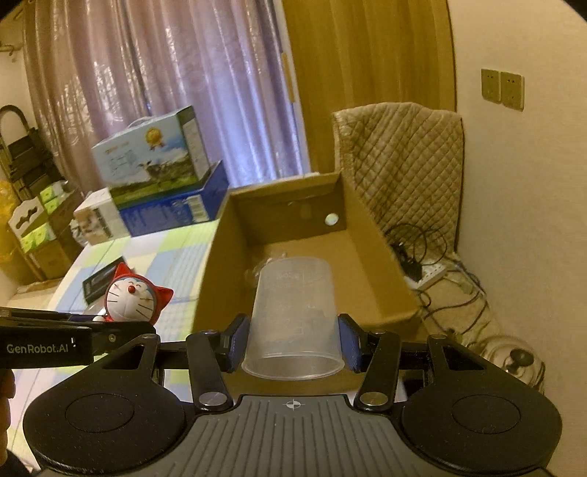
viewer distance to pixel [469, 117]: 63 cm
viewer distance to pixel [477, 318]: 66 cm
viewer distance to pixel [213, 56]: 122 cm
